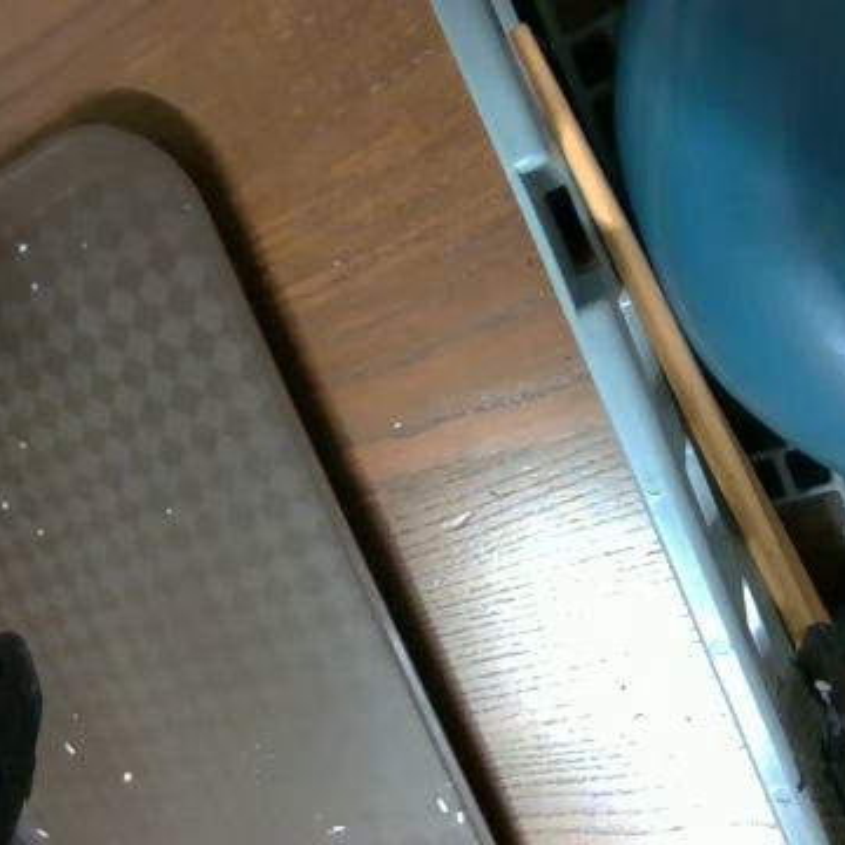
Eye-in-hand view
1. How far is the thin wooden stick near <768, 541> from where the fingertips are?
Roughly 135 mm.
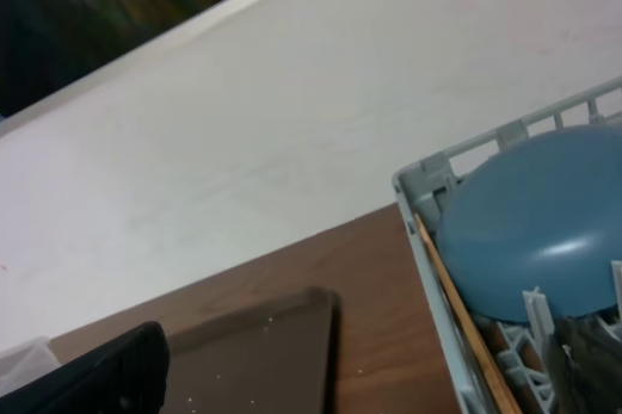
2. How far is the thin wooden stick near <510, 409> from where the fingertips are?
Roughly 152 mm.
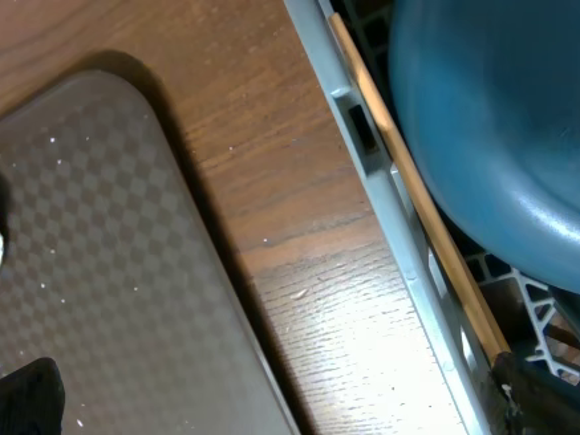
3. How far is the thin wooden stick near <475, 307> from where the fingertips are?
Roughly 134 mm.
